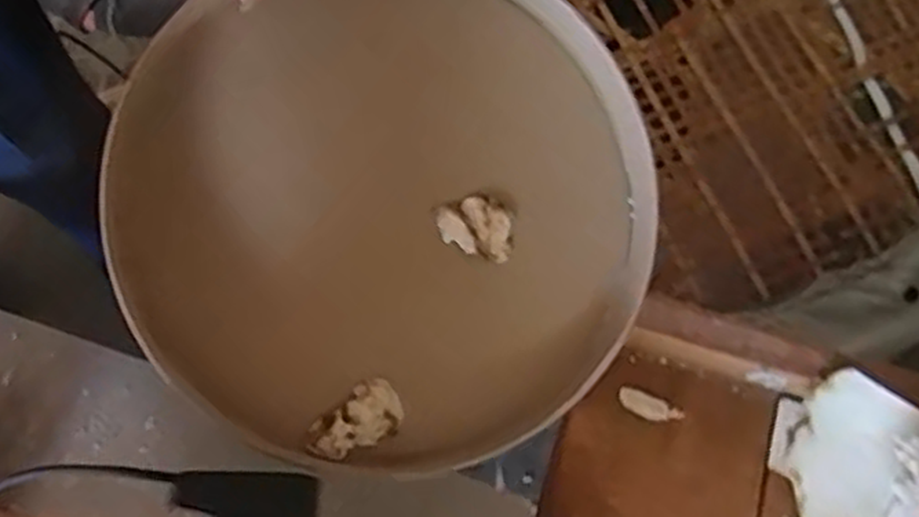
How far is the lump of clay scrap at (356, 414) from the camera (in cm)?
46.6
